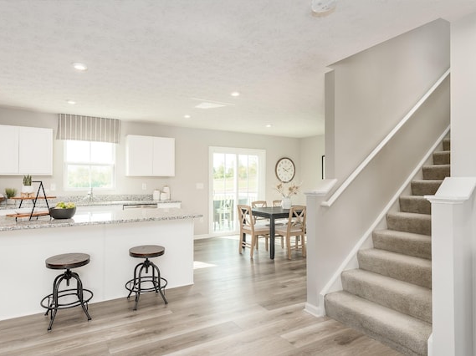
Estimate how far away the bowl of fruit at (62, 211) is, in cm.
312.5
